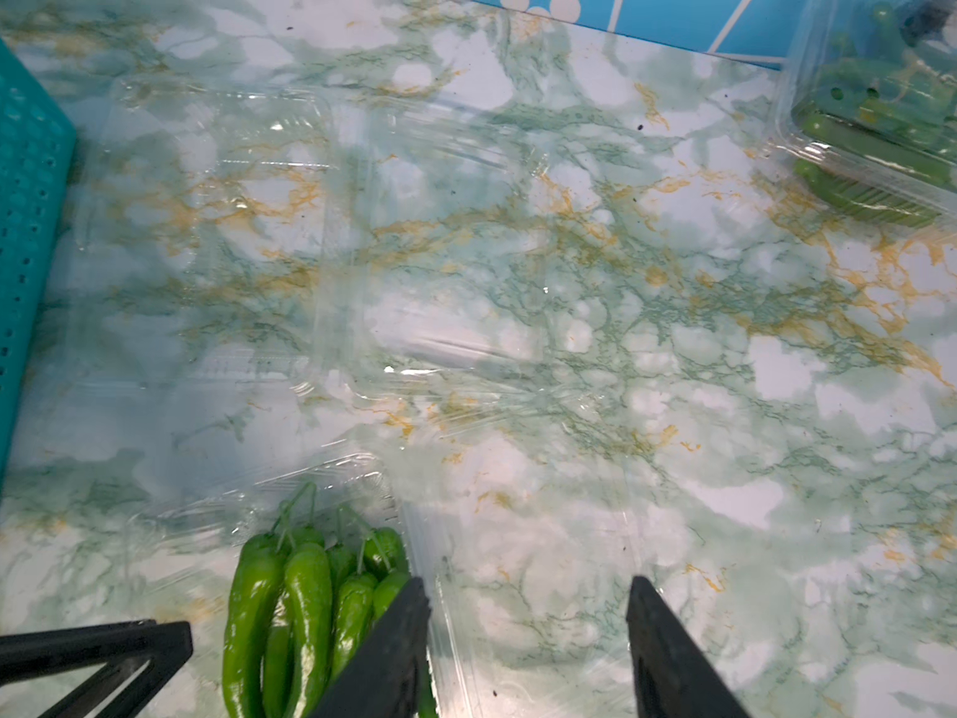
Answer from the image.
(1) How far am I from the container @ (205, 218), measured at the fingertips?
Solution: 12.6 inches
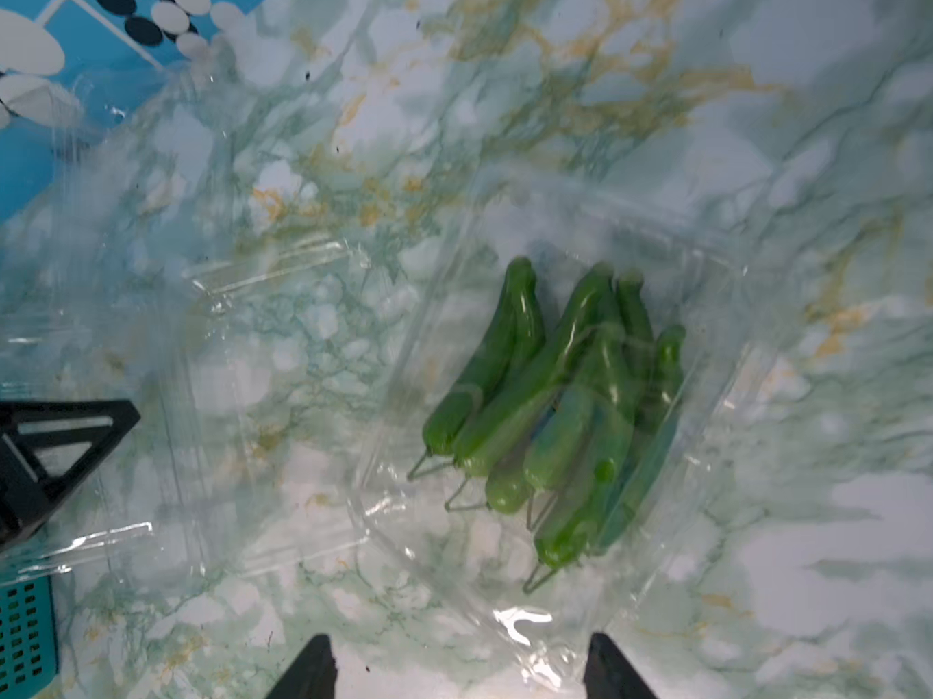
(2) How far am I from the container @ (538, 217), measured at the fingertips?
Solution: 7.9 inches
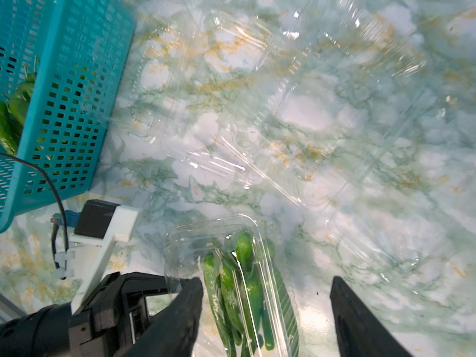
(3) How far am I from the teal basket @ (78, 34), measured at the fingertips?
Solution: 13.9 inches
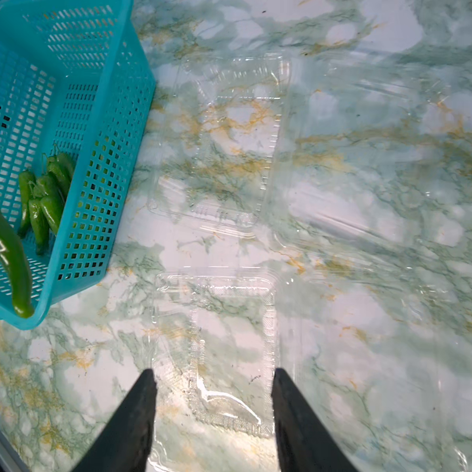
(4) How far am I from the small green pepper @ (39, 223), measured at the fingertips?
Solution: 15.1 inches
